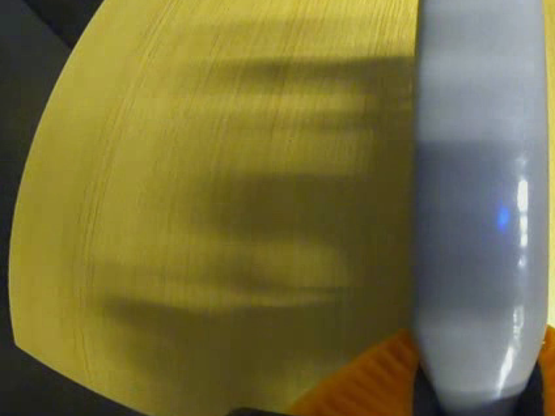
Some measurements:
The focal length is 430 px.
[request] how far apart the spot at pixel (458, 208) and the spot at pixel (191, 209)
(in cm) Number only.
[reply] 15.3
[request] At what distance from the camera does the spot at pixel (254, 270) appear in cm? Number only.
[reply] 19.4
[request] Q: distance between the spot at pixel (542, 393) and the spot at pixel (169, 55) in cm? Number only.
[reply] 26.4
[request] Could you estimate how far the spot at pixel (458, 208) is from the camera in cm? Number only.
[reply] 8.3
